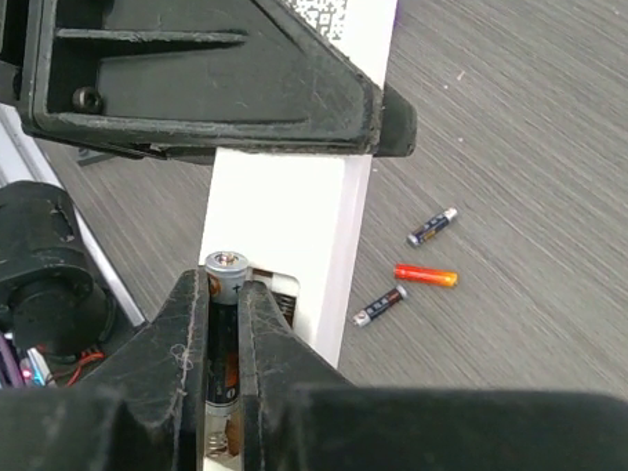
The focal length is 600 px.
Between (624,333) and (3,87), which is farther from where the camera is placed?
(624,333)

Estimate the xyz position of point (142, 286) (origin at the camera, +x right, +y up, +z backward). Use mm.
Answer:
(-137, -41, -463)

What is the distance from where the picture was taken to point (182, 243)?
1.565ft

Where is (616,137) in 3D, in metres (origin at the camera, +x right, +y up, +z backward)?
(0.228, 0.075, -0.486)

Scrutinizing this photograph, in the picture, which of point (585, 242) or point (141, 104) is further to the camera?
point (585, 242)

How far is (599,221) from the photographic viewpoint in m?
0.455

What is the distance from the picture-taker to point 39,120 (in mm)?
139

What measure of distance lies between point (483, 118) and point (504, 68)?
0.182 ft

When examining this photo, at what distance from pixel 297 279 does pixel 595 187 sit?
15.46 inches

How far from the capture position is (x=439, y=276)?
1.429ft

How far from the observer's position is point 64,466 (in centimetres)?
3.2

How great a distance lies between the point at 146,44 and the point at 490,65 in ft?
1.459

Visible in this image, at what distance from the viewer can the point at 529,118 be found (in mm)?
502

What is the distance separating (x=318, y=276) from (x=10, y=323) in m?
0.282

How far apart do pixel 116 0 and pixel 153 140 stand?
3.9cm

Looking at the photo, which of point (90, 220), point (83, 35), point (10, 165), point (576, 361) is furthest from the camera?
point (10, 165)

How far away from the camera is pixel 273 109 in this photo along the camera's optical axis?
0.132 m

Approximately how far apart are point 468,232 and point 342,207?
1.115 ft

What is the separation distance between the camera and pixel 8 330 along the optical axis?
1.151ft

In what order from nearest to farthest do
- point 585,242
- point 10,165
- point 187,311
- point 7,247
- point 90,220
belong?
point 187,311
point 7,247
point 585,242
point 90,220
point 10,165

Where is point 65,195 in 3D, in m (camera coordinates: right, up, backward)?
(-0.159, 0.026, -0.364)

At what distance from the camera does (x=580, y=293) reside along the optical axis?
432 millimetres

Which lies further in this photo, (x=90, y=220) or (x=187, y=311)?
(x=90, y=220)
